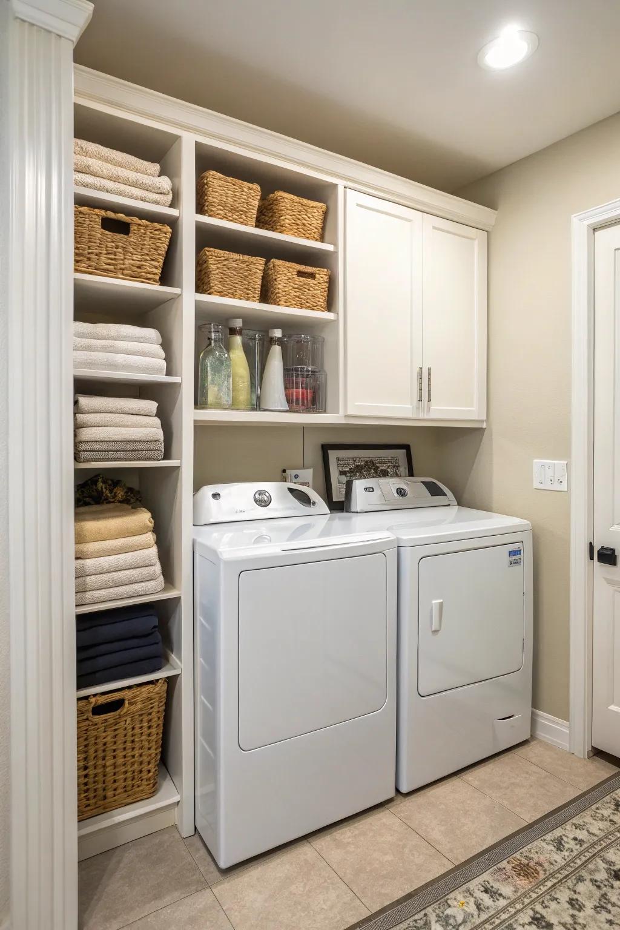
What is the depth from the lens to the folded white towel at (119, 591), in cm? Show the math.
Edge pixels: (75, 602), (164, 582)
True size across the view ≈ 27.8 cm
Apparent size = sqrt((164 - 75)^2 + (602 - 582)^2) = 91 px
Focal length ≈ 570 px
Depth = focal length * true size / apparent size = 570 * 27.8 / 91 = 174.1 cm
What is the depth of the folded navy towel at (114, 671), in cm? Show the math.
Edge pixels: (76, 683), (162, 662)
True size across the view ≈ 27.3 cm
Apparent size = sqrt((162 - 76)^2 + (683 - 662)^2) = 89 px
Depth = focal length * true size / apparent size = 570 * 27.3 / 89 = 174.8 cm
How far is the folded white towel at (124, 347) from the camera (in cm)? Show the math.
Edge pixels: (73, 343), (164, 352)
True size across the view ≈ 27.6 cm
Apparent size = sqrt((164 - 73)^2 + (352 - 343)^2) = 91 px
Depth = focal length * true size / apparent size = 570 * 27.6 / 91 = 172.9 cm
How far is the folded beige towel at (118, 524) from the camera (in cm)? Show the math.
Edge pixels: (74, 526), (151, 517)
True size across the view ≈ 24.1 cm
Apparent size = sqrt((151 - 74)^2 + (526 - 517)^2) = 78 px
Depth = focal length * true size / apparent size = 570 * 24.1 / 78 = 176.1 cm
